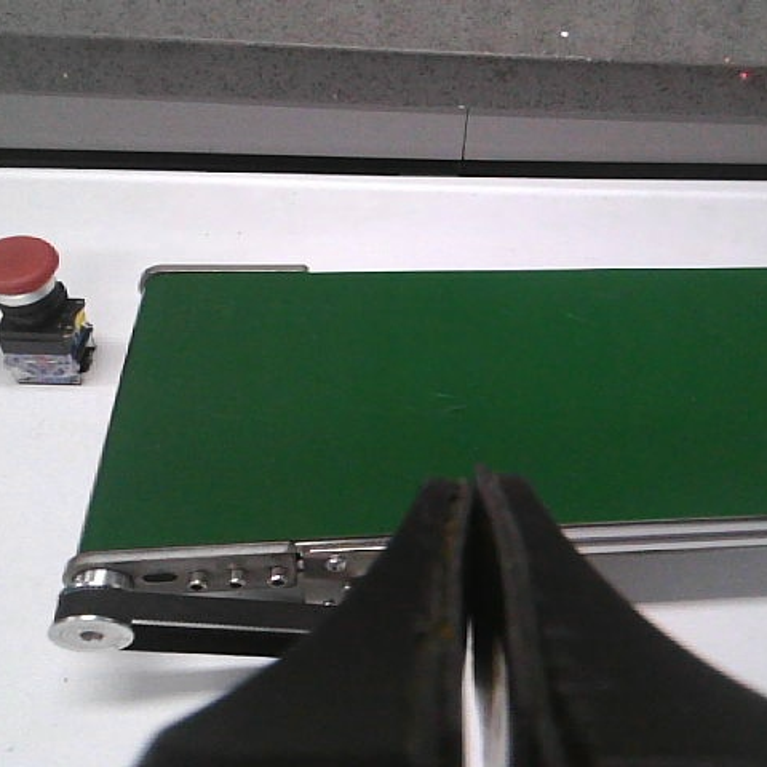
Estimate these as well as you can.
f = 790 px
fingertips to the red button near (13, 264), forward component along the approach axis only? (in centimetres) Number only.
27.1

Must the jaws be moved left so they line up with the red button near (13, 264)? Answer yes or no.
Yes

